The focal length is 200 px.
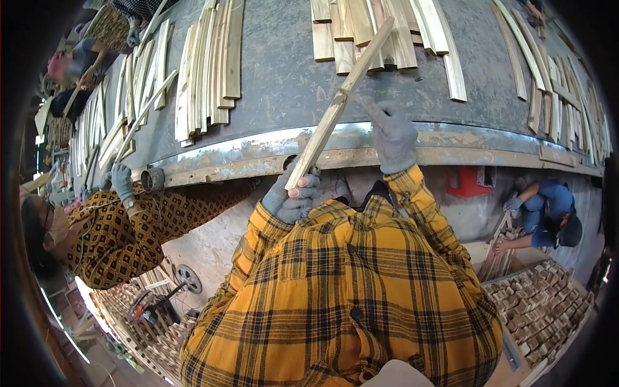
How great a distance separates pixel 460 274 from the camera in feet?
0.712

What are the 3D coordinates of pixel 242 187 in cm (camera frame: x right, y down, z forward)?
(-45.6, -9.2, 119.8)

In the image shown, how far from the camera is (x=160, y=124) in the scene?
51.1cm

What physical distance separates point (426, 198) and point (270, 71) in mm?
477

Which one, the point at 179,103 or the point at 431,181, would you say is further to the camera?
the point at 431,181

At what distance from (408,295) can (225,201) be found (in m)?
0.992

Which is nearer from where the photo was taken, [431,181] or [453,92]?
[453,92]

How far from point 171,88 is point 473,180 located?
1.512m

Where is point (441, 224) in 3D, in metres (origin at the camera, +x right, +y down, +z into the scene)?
(0.234, 0.041, 0.312)

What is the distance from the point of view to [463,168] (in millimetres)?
869

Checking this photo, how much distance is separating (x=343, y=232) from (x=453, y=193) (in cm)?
124.6

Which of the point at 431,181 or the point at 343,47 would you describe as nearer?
the point at 343,47

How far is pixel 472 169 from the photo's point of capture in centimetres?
85.7

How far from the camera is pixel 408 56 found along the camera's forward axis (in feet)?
1.079

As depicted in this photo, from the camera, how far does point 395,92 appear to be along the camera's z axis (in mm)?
398

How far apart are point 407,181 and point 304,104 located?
1.000 feet

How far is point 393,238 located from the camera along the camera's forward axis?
0.213 meters

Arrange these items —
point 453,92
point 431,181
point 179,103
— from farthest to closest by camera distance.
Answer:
point 431,181
point 179,103
point 453,92

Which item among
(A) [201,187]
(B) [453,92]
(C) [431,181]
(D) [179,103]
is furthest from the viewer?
(C) [431,181]

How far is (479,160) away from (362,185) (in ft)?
2.833

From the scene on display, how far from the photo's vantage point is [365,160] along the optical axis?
0.437m

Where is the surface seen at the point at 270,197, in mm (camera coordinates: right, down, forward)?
(-71, -9, 314)

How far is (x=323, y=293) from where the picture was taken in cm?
18.0
